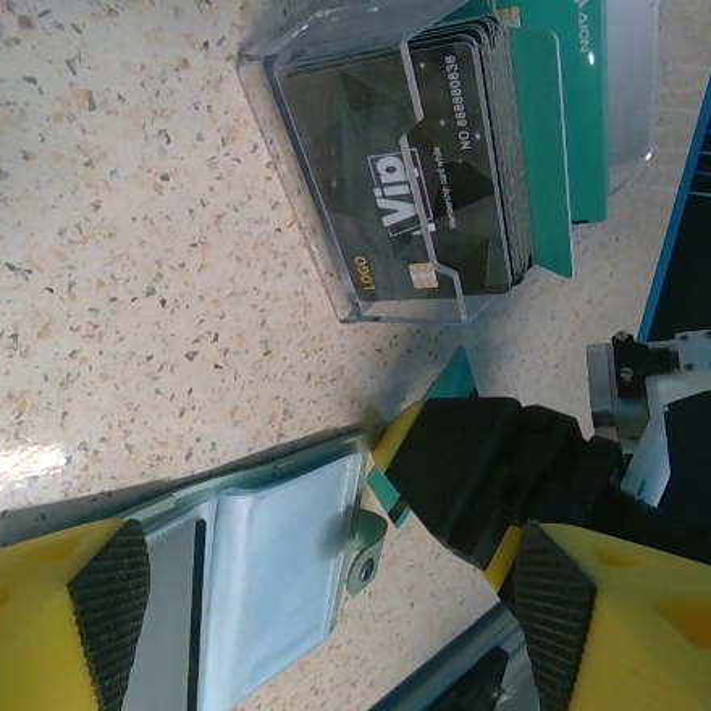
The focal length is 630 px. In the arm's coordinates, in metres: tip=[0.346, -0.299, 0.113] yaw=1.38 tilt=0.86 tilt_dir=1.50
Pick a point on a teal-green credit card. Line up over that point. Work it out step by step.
Teal-green credit card: at (534, 47)
Where the gripper would land: (28, 361)
Offset right in the picture ≈ 0.123 m
Offset up in the picture ≈ 0.072 m
Picture right, in the arm's axes = (cos(yaw), sin(yaw)) = (cos(1.38), sin(1.38)) = (0.190, 0.982)
Picture up, in the arm's axes = (-sin(yaw), cos(yaw)) = (-0.982, 0.190)
Move = offset right * picture right + offset up * picture up = 0.123 * (0.190, 0.982) + 0.072 * (-0.982, 0.190) = (-0.047, 0.134) m
New position = tip + move = (0.346, -0.299) + (-0.047, 0.134) = (0.299, -0.165) m
Length of the move = sqrt((-0.047)^2 + 0.134^2) = 0.142 m
Lined up before the move (within 0.02 m)? 0.142 >= 0.02, so no
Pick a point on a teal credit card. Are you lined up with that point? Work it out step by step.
Teal credit card: at (566, 7)
Where the gripper would land: (28, 361)
Offset right in the picture ≈ 0.146 m
Offset up in the picture ≈ 0.083 m
Picture right, in the arm's axes = (cos(yaw), sin(yaw)) = (cos(1.38), sin(1.38)) = (0.190, 0.982)
Picture up, in the arm's axes = (-sin(yaw), cos(yaw)) = (-0.982, 0.190)
Move = offset right * picture right + offset up * picture up = 0.146 * (0.190, 0.982) + 0.083 * (-0.982, 0.190) = (-0.054, 0.159) m
New position = tip + move = (0.346, -0.299) + (-0.054, 0.159) = (0.292, -0.140) m
Length of the move = sqrt((-0.054)^2 + 0.159^2) = 0.168 m
Lined up (within 0.02 m)? 0.168 >= 0.02, so no
